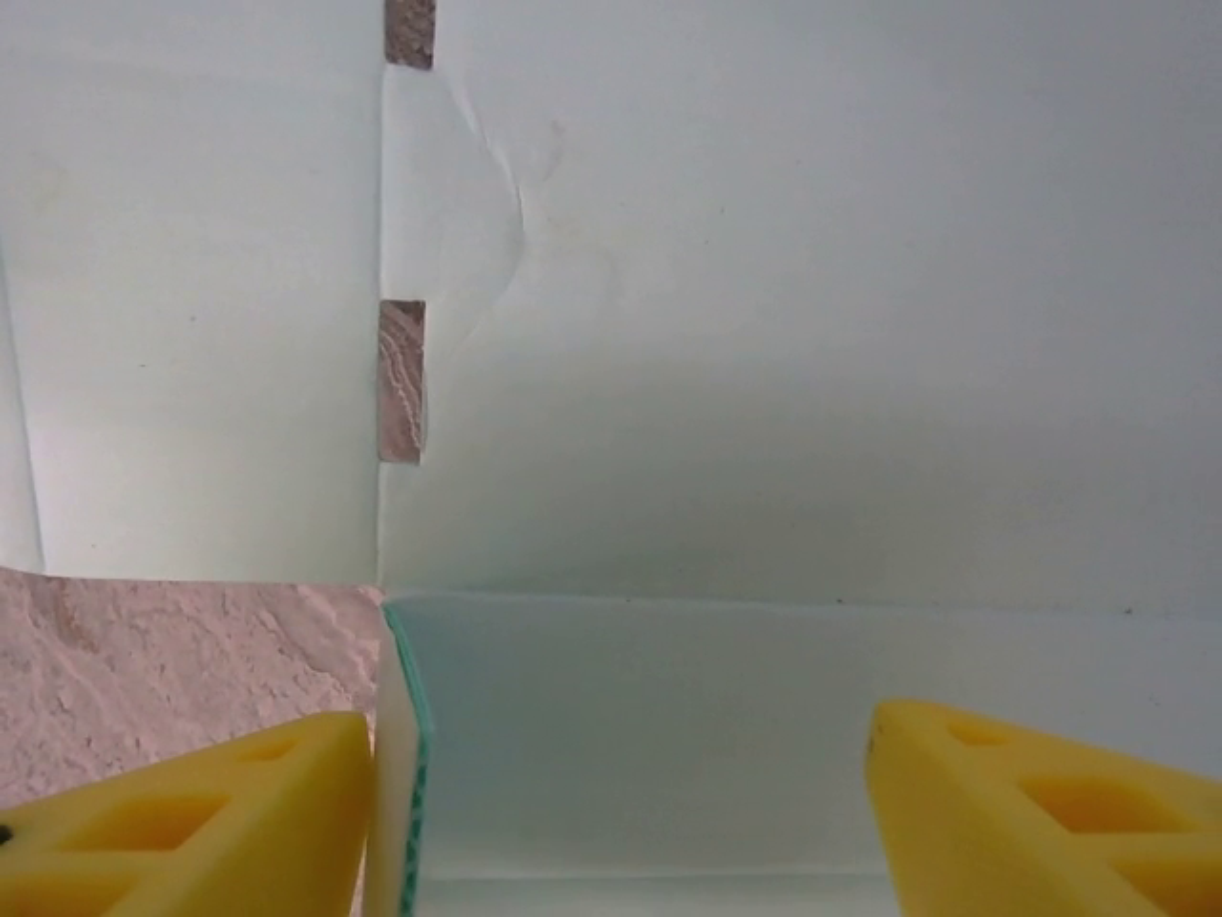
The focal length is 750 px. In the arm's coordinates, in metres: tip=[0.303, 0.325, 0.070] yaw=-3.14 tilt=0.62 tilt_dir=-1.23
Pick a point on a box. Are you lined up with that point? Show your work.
Box: at (821, 300)
Going straight down, the gripper lands at: (656, 706)
Offset right in the image ≈ 0.028 m
Offset up in the image ≈ 0.064 m
Image right, in the arm's axes = (cos(yaw), sin(yaw)) = (cos(-3.14), sin(-3.14)) = (-1.000, -0.002)
Image up, in the arm's axes = (-sin(yaw), cos(yaw)) = (0.002, -1.000)
Move = offset right × image right + offset up × image up = 0.028 × (-1.000, -0.002) + 0.064 × (0.002, -1.000) = (-0.028, -0.064) m
Goal = tip + move = (0.303, 0.325) + (-0.028, -0.064) = (0.275, 0.261) m
Distance to move = √((-0.028)² + (-0.064)²) = 0.070 m
Lined up (within 0.02 m)? 0.070 ≥ 0.02, so no
